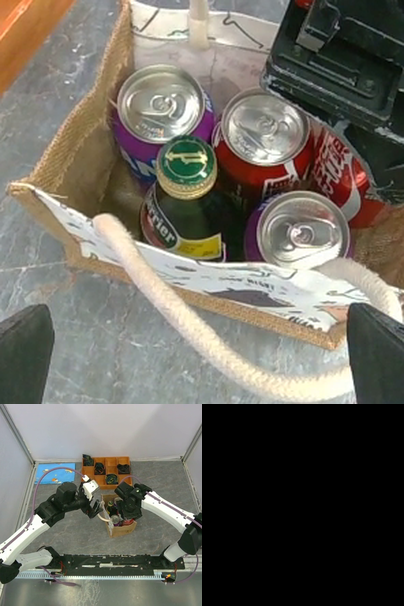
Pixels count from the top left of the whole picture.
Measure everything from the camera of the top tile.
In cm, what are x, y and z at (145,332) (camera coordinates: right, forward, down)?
(-4.3, 40.1, 10.0)

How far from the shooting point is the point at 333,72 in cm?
19.9

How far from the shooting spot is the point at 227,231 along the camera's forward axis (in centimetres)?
31.7

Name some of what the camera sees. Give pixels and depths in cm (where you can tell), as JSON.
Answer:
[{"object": "cream rope handle", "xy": [210, 355]}, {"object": "green bottle", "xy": [186, 169], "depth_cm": 24.3}]

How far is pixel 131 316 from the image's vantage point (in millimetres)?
405

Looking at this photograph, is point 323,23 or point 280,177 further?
point 280,177

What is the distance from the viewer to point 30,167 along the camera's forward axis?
0.443 meters

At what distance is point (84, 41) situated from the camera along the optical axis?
480mm

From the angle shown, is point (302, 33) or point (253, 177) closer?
point (302, 33)

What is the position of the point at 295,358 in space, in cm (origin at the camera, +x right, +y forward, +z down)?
(7.1, 39.5, 11.8)

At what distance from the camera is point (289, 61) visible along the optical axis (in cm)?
19.8

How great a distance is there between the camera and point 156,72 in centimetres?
34.2

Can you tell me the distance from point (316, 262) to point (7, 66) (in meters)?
0.308

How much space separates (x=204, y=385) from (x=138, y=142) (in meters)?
0.187

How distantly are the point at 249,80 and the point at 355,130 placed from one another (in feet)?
0.428

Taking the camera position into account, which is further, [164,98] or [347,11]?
[164,98]

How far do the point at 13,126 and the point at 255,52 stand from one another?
0.772 ft

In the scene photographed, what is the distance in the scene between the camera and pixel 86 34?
48.2 cm
